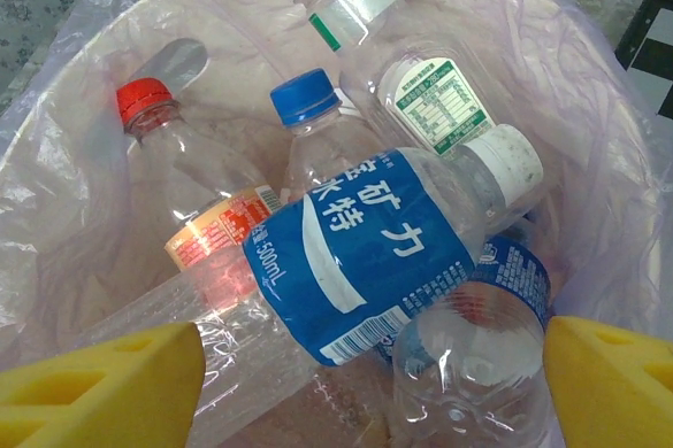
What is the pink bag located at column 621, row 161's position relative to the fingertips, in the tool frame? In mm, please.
78 right, 16 up and 58 forward

